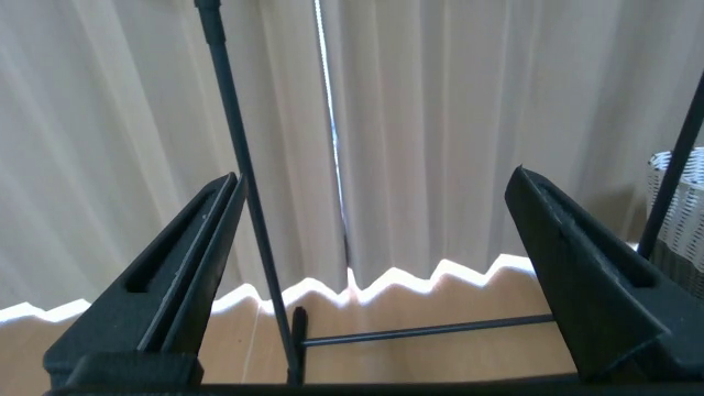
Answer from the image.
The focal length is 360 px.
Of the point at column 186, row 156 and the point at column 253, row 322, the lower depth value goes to the point at column 186, row 156.
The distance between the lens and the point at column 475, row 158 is eighty-eight centimetres.
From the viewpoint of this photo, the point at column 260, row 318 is one hundred three centimetres away.
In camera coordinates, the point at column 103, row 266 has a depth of one hundred four centimetres.
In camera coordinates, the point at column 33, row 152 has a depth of eighty-five centimetres.
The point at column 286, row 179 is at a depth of ninety-three centimetres.
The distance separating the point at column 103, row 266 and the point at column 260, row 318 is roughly forty-seven centimetres.
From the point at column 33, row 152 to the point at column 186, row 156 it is thirty-six centimetres.
